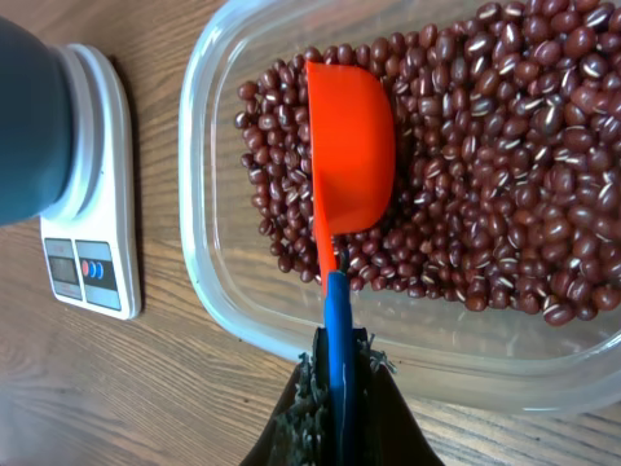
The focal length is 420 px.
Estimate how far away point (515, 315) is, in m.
0.16
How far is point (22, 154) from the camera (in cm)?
26.8
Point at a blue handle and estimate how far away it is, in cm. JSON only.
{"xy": [340, 325], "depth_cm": 8.7}
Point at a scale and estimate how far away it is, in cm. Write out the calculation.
Location: (88, 221)
Edges: (78, 44), (93, 310)
Apparent size = sqrt((93 - 78)^2 + (310 - 44)^2) = 266 px
Physical size ≈ 21.4 cm
Distance from the camera = focal length * physical size / apparent size = 420 * 21.4 / 266 = 33.8 cm
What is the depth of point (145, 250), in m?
0.33
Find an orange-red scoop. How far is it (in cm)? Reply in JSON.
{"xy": [352, 122], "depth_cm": 13.7}
